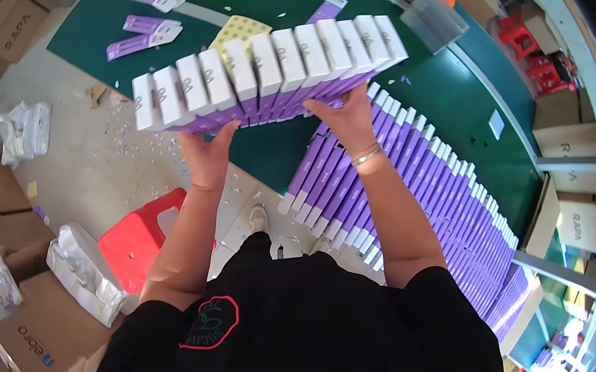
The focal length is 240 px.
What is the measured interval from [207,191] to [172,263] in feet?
0.412

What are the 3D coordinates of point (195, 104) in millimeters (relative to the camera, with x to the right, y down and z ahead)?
(-84, -71, 184)

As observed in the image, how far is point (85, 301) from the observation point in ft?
2.953

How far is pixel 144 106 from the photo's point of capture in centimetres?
17.6

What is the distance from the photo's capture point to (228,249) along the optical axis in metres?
1.248

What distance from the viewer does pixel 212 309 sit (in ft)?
0.725

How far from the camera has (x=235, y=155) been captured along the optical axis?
57.3 centimetres

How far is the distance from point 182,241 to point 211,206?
71 mm

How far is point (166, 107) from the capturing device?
0.583ft

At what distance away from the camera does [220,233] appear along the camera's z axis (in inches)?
48.91

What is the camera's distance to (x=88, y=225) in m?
1.169

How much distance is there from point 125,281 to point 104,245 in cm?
18.8

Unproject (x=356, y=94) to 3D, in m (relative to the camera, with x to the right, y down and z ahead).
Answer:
(0.090, -0.136, 0.336)

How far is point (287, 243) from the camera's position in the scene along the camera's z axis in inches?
49.96

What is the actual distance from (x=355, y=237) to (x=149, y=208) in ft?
2.582

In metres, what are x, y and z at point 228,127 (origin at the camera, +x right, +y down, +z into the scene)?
(-0.101, -0.088, 0.343)
